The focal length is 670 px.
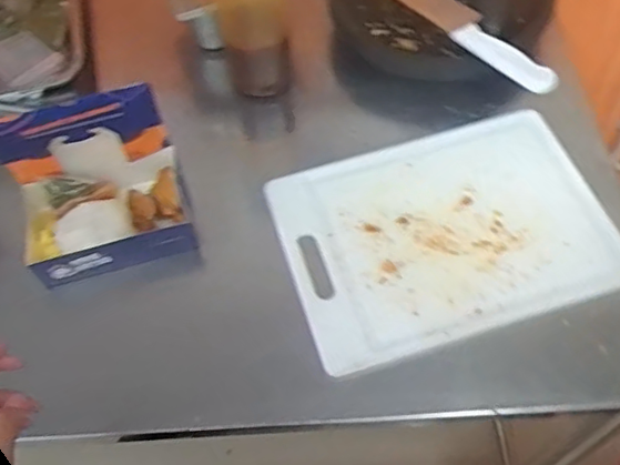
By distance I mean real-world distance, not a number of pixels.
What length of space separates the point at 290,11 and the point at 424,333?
0.441 m

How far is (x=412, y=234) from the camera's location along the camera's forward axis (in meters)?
0.739

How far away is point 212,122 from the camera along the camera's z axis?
1.300 meters

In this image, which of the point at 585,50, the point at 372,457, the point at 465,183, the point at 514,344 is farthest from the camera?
the point at 372,457

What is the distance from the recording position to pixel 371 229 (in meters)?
0.744

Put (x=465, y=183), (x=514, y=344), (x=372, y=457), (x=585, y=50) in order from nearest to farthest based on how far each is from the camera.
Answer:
(x=514, y=344) → (x=465, y=183) → (x=585, y=50) → (x=372, y=457)

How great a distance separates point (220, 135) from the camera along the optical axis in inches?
52.26

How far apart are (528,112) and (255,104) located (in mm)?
347

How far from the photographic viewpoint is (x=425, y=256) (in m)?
0.724

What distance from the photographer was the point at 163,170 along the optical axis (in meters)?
0.766

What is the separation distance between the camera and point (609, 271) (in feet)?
2.306

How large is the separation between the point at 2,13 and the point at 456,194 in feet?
2.382

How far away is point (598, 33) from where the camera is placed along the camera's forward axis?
1238 millimetres

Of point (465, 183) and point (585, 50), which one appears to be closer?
point (465, 183)

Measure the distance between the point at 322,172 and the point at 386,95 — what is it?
0.492ft

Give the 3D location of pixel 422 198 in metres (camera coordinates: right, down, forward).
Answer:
(0.127, -0.039, 0.762)

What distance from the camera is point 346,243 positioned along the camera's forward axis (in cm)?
74.1

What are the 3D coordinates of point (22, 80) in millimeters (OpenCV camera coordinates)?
(-405, -214, 932)

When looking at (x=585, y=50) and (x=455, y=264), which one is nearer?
(x=455, y=264)

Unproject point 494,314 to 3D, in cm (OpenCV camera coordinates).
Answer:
(18.8, 8.4, 69.0)

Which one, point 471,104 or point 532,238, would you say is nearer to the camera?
point 532,238

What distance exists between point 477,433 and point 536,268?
75.8 centimetres

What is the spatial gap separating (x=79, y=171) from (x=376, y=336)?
37.8 cm
